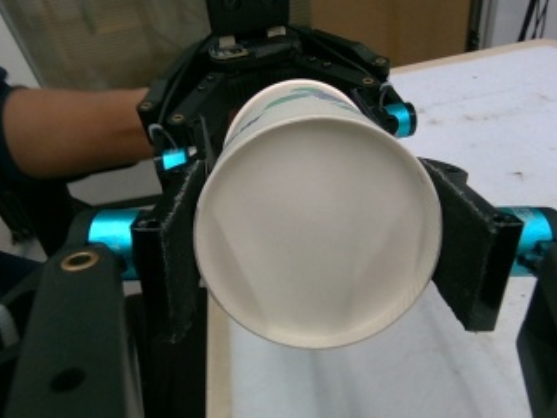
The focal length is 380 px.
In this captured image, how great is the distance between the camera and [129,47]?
1.857m

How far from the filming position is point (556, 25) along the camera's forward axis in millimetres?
1240

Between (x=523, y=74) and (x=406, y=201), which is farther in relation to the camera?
(x=523, y=74)

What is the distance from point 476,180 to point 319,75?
21.1cm

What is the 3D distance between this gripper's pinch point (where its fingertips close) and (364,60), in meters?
0.120

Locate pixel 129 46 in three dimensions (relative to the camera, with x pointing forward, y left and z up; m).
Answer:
(1.850, 0.730, 0.800)

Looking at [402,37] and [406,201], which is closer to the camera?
[406,201]

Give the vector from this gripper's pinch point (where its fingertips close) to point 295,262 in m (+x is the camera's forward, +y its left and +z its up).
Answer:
(-0.028, 0.006, -0.005)

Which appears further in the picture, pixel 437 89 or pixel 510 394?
pixel 437 89

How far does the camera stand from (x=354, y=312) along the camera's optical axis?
0.292 feet

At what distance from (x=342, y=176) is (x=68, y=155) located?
34.5 cm

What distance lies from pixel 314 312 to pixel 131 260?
42 millimetres

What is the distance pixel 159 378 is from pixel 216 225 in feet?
1.053

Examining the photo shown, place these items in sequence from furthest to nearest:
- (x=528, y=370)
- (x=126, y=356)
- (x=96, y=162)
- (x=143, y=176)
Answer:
1. (x=143, y=176)
2. (x=96, y=162)
3. (x=528, y=370)
4. (x=126, y=356)

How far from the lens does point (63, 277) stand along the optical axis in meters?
0.063

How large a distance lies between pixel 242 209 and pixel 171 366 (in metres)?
0.325

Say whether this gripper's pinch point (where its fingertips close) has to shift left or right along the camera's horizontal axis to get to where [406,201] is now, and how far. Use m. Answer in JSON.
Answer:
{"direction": "right", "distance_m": 0.018}

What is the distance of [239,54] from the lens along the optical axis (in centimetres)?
19.6

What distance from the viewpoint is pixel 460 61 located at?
1.875 feet

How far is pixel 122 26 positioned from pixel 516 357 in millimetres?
2048

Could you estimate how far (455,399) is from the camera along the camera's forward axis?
7.36 inches

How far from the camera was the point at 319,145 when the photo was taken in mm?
75

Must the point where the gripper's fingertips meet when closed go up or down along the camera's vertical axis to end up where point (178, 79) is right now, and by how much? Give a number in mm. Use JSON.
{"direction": "up", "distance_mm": 72}

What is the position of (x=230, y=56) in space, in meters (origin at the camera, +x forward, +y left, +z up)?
(0.195, 0.025, 0.079)

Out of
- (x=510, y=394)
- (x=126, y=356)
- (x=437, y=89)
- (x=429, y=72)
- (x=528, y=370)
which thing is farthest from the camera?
(x=429, y=72)

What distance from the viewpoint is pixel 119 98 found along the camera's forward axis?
33.4cm

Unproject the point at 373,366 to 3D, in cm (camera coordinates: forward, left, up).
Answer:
(20.8, -5.2, -8.7)
